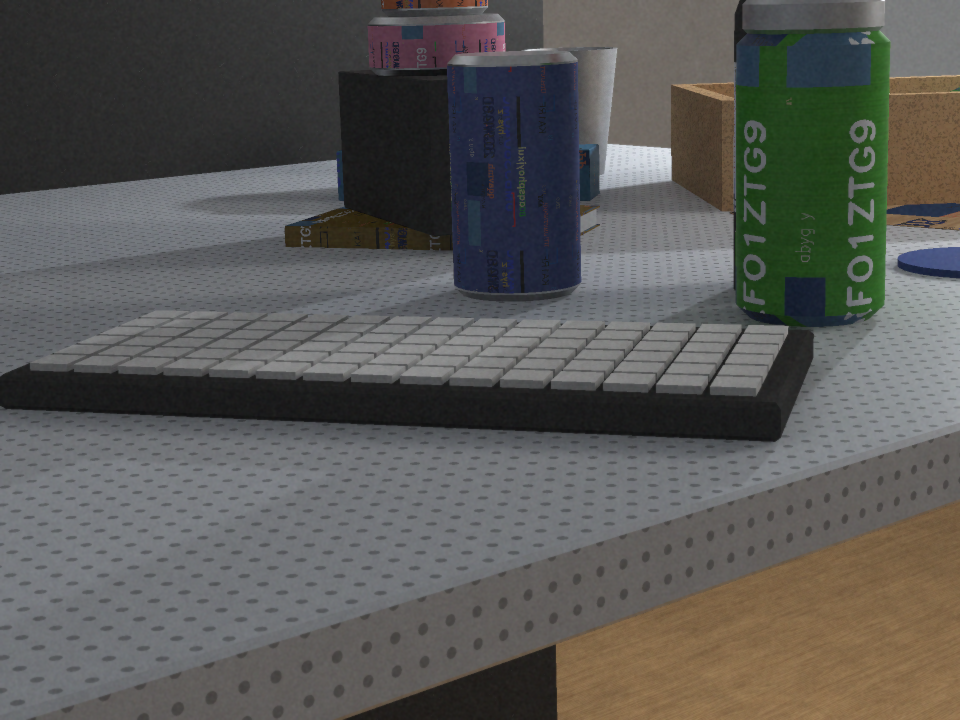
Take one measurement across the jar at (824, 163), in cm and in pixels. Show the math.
Real size ≈ 6.7 cm
Opposite edges: (736, 163), (887, 163)
Size in pixels = 887 − 736 = 151 px
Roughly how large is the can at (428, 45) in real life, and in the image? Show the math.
Real size ≈ 8.3 cm
Opposite edges: (369, 47), (504, 43)
Size in pixels = √((504 − 369)² + (47 − 43)²) = 135 px
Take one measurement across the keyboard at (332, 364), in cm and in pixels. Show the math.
Real size ≈ 29.6 cm
Opposite edges: (52, 353), (802, 384)
Size in pixels = √((802 − 52)² + (384 − 353)²) = 751 px
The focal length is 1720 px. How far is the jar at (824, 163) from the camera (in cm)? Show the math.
Depth = focal length × real size / size in pixels = 1720 × 6.7 / 151 = 76.3 cm
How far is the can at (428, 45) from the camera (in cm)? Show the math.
Depth = focal length × real size / size in pixels = 1720 × 8.3 / 135 = 105.7 cm
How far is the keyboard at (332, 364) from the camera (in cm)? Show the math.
Depth = focal length × real size / size in pixels = 1720 × 29.6 / 751 = 67.8 cm
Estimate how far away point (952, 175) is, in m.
1.18
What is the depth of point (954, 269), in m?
0.90
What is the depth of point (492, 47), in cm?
104.6
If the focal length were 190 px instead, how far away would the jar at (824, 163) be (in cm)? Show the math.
Depth = focal length × real size / size in pixels = 190 × 6.7 / 151 = 8.4 cm
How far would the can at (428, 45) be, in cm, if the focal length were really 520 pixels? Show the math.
Depth = focal length × real size / size in pixels = 520 × 8.3 / 135 = 32.0 cm
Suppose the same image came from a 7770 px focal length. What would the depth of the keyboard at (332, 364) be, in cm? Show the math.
Depth = focal length × real size / size in pixels = 7770 × 29.6 / 751 = 306.2 cm
